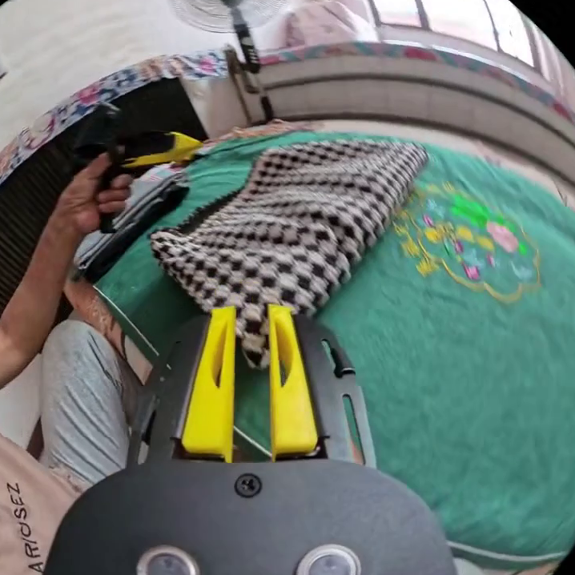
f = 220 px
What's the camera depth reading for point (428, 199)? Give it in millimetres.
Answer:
386
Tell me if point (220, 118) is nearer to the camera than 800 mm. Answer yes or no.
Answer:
No
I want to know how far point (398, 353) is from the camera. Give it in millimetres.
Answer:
237
